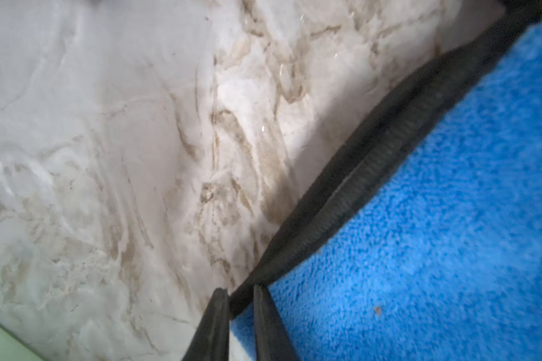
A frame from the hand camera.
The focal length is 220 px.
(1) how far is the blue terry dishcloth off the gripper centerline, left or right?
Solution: right by 7.1 centimetres
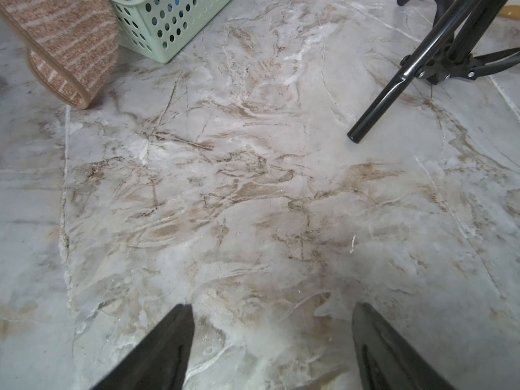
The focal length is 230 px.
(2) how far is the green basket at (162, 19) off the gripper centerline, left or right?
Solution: left by 14.6 centimetres
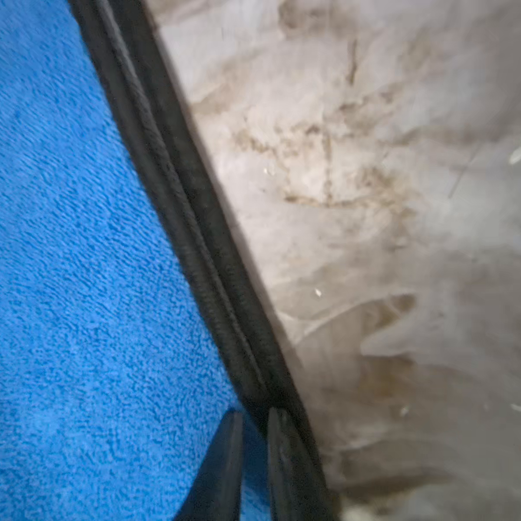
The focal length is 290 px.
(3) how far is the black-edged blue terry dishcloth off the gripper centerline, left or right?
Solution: left by 7.0 centimetres
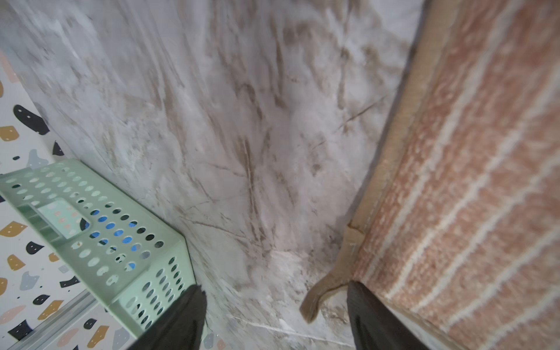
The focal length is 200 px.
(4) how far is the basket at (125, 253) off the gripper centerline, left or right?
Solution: left by 15.2 centimetres
